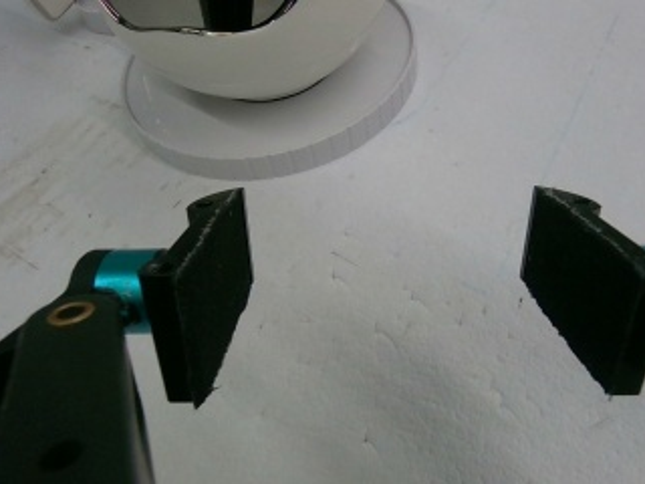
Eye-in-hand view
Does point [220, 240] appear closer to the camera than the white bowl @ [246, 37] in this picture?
Yes.
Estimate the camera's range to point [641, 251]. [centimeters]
Maybe 7.3 centimeters.
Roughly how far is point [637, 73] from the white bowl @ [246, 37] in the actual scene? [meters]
~0.201 meters
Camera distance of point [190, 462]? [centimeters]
The depth is 15.3 centimeters.
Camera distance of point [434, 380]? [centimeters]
Roughly 15.4 centimeters.
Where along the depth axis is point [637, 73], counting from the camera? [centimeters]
21.8 centimeters, roughly.
